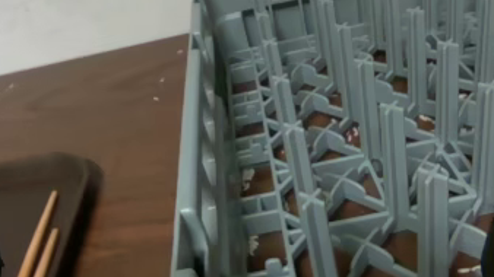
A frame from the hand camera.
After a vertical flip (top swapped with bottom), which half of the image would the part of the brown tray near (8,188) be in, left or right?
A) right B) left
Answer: B
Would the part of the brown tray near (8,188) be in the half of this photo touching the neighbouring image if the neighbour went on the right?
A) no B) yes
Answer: A
